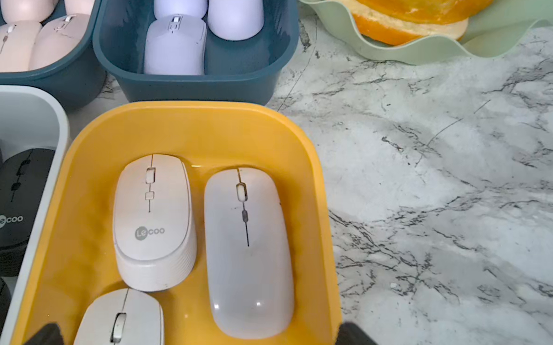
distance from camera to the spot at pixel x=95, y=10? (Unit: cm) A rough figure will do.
Its depth is about 24 cm.
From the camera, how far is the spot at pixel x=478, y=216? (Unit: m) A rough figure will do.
Its depth is about 0.28 m.
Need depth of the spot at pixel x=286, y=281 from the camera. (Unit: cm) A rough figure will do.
The spot at pixel x=286, y=281 sits about 21 cm away.
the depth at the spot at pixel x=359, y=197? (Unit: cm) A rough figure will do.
The camera is 27 cm from the spot at pixel x=359, y=197.
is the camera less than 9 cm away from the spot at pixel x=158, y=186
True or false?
false
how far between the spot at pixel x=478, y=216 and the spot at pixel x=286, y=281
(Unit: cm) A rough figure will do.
It comes to 16 cm.
